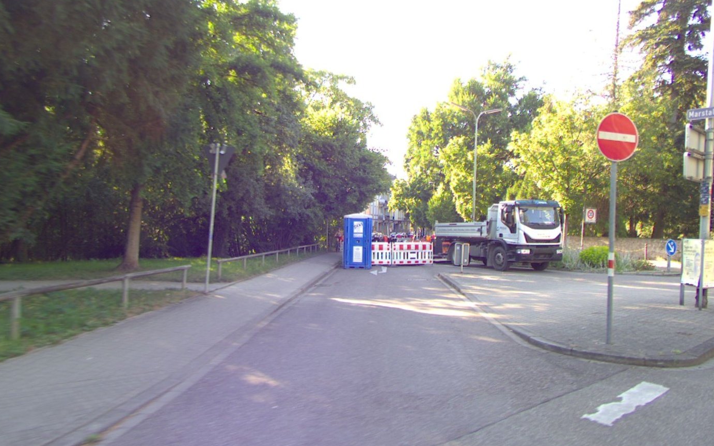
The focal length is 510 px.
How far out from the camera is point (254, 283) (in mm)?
13167

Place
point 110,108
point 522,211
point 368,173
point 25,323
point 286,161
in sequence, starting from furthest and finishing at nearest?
point 368,173 → point 286,161 → point 522,211 → point 110,108 → point 25,323

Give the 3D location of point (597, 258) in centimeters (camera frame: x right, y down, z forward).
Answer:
(977, 140, 2177)

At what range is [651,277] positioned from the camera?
1706 cm

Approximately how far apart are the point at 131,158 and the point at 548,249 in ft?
54.0

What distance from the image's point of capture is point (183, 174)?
13.5 m

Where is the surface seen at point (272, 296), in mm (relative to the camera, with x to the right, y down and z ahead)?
(-1852, 1547, 11098)

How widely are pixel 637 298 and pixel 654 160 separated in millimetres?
27302

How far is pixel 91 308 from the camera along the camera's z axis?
748 centimetres

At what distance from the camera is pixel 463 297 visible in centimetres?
1173

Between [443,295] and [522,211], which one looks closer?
[443,295]

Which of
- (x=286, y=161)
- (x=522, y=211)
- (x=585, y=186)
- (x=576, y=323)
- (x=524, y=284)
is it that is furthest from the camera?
(x=585, y=186)

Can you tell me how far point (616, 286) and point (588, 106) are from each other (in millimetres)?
22183

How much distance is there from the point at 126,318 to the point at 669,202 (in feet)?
116

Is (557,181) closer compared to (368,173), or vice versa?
(368,173)

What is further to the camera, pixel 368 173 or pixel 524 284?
pixel 368 173

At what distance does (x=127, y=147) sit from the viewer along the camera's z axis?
371 inches

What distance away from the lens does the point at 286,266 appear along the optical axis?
63.8ft

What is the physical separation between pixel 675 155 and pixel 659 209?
172 inches

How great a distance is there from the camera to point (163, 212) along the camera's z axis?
32541 millimetres

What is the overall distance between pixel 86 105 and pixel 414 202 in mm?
62250

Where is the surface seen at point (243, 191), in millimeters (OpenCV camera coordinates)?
(-4834, -1312, 21566)

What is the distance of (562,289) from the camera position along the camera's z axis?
1286 centimetres
